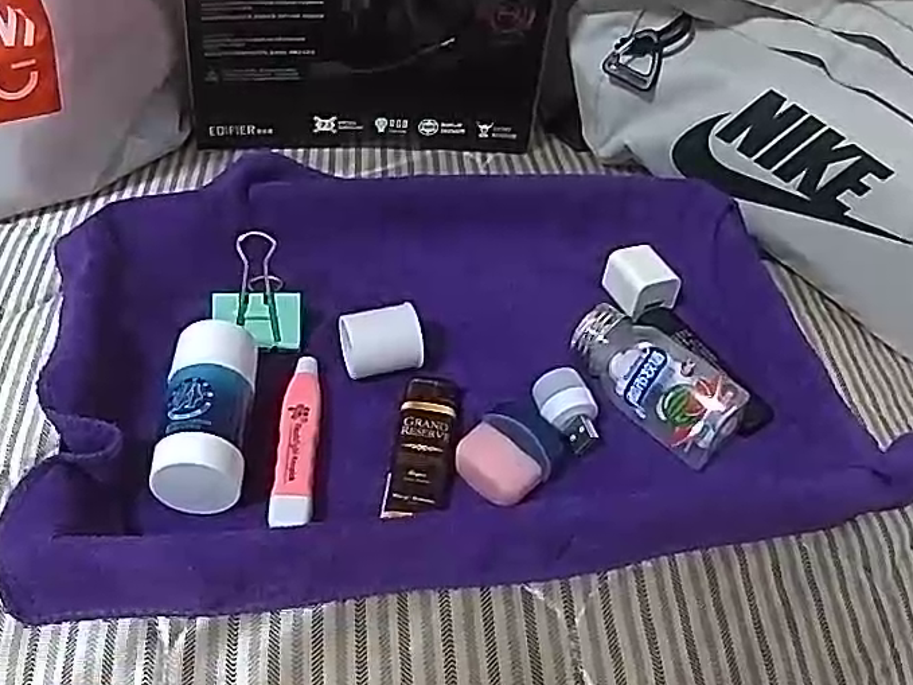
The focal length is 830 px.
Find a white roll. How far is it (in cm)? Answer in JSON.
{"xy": [381, 343], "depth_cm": 34.7}
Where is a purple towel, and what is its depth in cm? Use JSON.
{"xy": [500, 259], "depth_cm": 41.8}
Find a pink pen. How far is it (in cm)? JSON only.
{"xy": [299, 411], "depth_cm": 33.6}
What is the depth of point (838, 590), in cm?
32.0
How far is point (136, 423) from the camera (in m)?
0.339
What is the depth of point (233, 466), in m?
0.301
